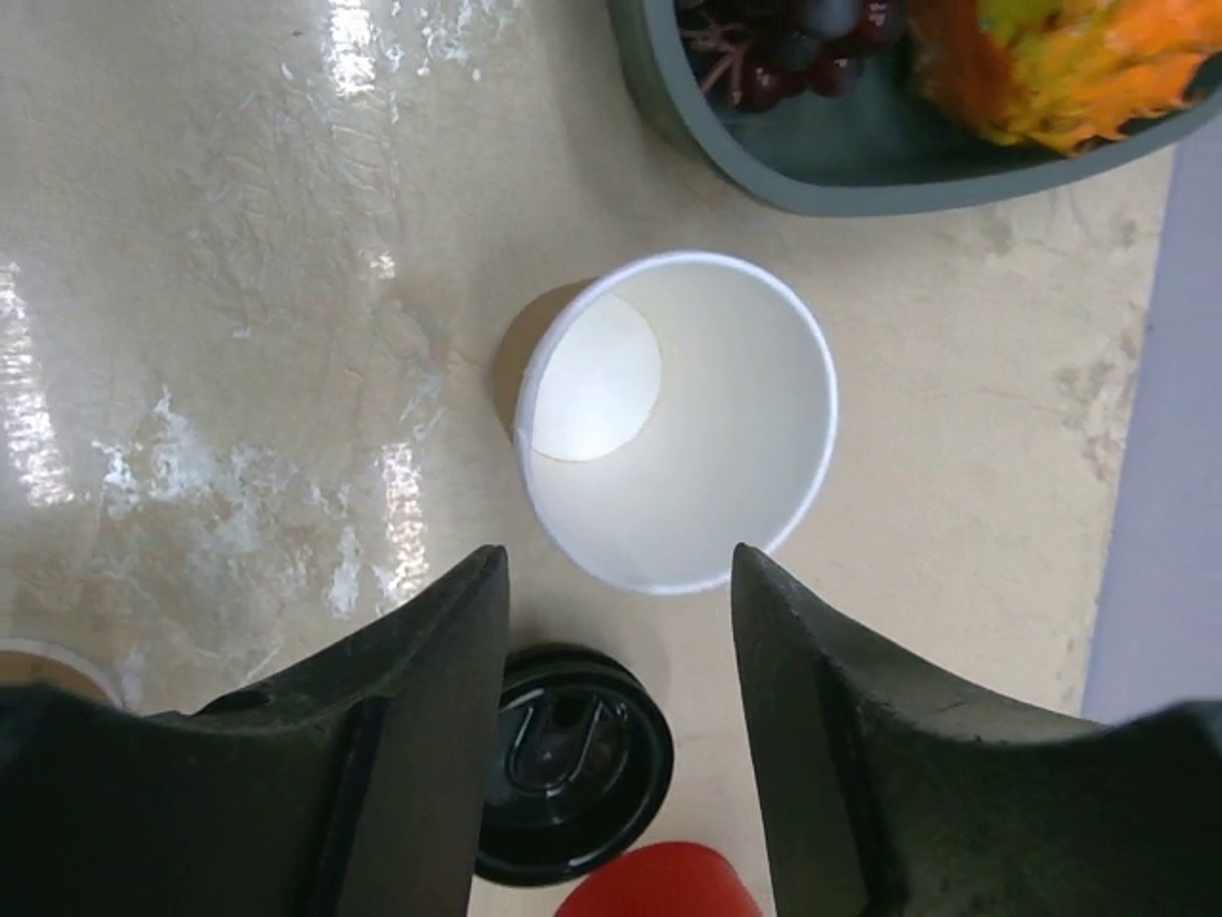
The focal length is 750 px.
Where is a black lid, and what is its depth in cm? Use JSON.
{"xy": [583, 759], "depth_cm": 29.8}
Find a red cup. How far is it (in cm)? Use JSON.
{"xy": [663, 879], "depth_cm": 32.7}
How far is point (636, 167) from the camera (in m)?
0.258
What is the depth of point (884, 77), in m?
0.276
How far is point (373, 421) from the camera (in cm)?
24.9
